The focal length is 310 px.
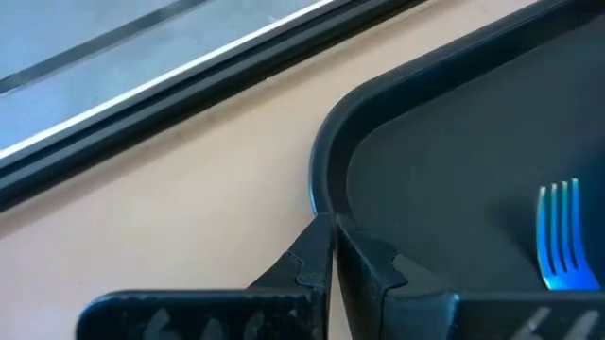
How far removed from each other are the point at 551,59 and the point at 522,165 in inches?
3.14

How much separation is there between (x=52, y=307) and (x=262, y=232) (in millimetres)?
111

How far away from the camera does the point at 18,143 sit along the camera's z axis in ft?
0.579

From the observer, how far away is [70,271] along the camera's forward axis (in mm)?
159

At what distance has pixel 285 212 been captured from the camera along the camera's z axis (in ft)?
0.549

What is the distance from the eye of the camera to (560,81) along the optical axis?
187 millimetres

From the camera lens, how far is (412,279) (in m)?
0.061

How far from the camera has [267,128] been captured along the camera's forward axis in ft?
0.609

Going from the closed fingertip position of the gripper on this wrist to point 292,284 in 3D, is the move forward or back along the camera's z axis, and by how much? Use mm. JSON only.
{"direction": "back", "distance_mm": 50}

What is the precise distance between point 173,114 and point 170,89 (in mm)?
16

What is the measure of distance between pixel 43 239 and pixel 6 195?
3.5 cm

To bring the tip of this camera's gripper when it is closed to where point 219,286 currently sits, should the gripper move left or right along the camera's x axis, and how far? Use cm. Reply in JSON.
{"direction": "left", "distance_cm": 5.4}

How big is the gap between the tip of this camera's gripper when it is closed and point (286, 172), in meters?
0.072

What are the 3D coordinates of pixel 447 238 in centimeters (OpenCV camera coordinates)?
(7.4, 3.4, 15.9)

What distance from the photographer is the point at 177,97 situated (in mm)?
185

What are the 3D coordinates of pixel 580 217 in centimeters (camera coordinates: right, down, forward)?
(14.2, 2.3, 15.6)

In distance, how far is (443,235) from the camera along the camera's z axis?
0.522 feet

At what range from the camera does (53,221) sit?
0.551ft

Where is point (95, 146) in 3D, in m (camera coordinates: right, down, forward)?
(-0.121, -0.015, 0.175)

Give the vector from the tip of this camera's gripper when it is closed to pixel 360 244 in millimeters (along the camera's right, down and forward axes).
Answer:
(4, -1, -31)

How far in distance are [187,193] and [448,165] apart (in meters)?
0.149

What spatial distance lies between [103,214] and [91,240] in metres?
0.014
